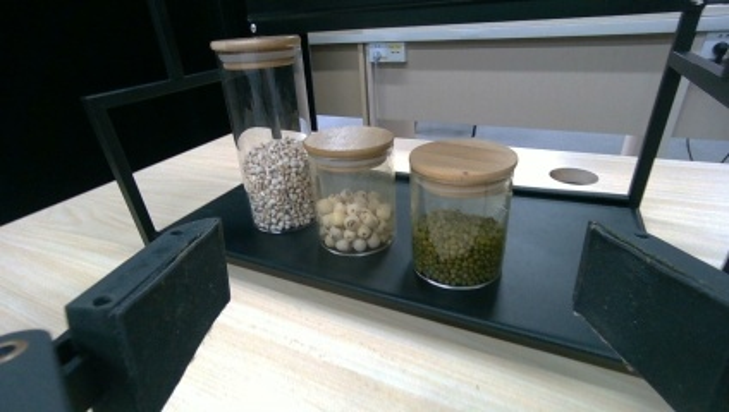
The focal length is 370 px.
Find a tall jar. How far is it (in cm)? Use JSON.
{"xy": [258, 60], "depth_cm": 27.9}
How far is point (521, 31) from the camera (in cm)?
148.7
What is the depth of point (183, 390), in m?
0.212
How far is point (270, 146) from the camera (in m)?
0.312
